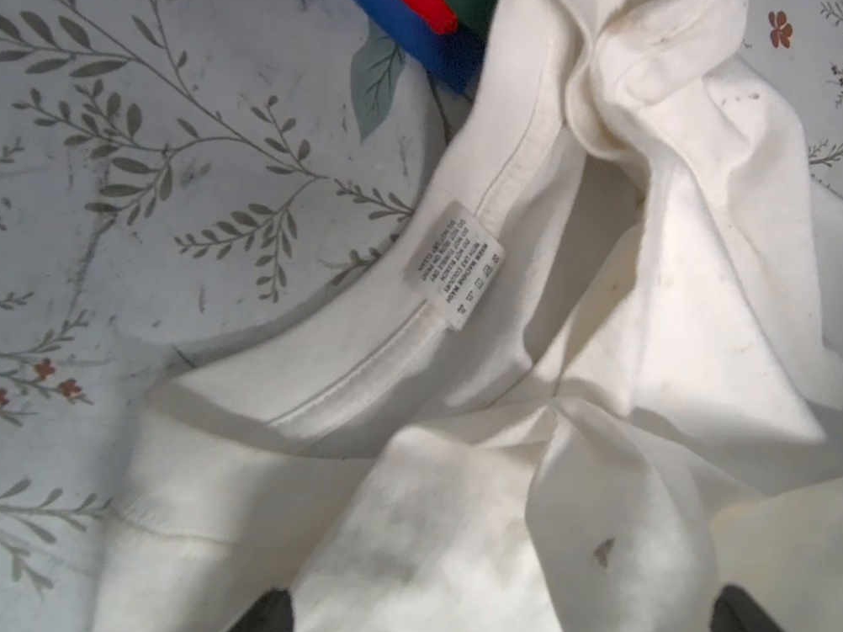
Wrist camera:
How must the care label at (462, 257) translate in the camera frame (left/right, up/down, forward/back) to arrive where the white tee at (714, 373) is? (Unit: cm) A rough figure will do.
right: 9 / down: 4 / forward: 2
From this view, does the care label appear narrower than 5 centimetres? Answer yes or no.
yes
